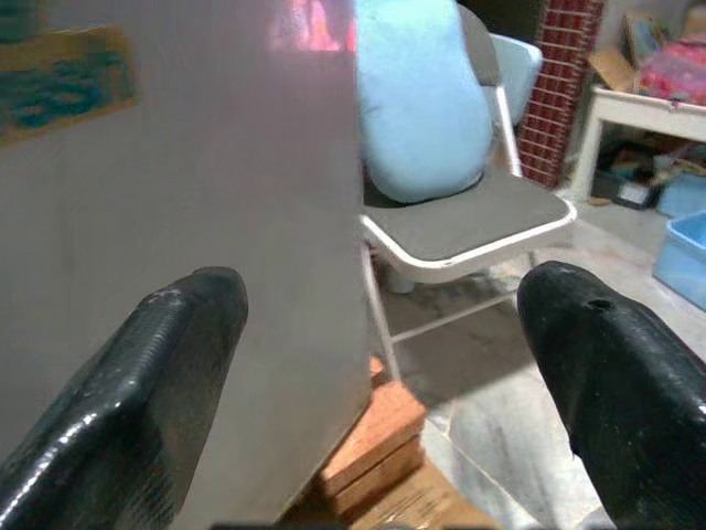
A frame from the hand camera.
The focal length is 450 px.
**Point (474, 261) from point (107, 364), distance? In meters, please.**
0.748 metres

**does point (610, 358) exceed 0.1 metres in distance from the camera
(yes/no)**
no

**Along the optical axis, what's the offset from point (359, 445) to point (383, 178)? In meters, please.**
0.171 metres

